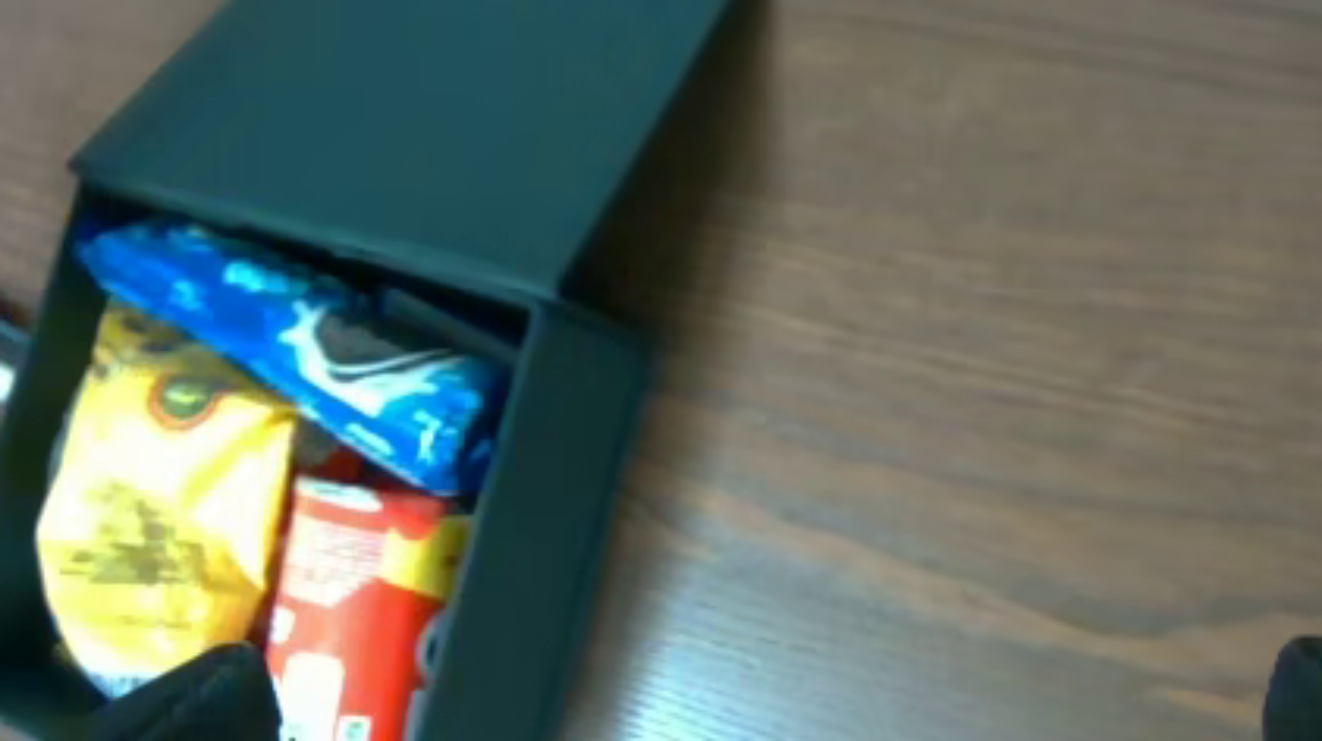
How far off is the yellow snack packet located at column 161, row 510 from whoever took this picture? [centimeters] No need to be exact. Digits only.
34

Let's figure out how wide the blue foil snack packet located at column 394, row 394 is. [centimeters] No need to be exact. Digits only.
4

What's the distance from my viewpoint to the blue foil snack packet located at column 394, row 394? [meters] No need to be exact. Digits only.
0.30

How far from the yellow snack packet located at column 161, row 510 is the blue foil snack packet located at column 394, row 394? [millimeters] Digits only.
106

